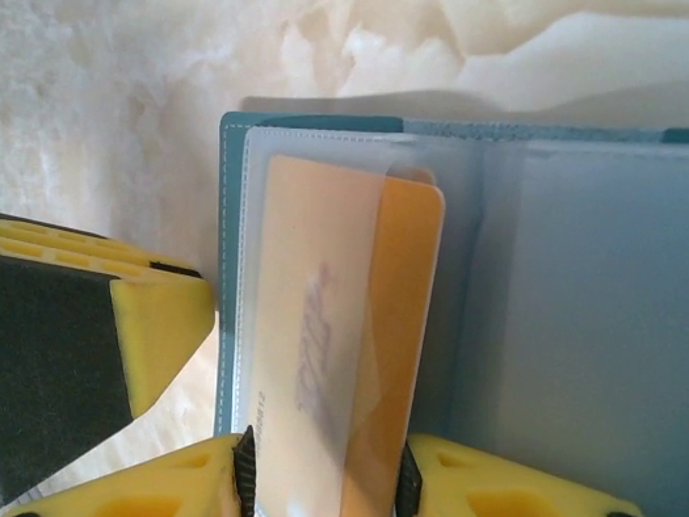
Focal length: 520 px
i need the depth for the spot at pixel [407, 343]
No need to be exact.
~8 cm

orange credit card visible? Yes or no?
yes

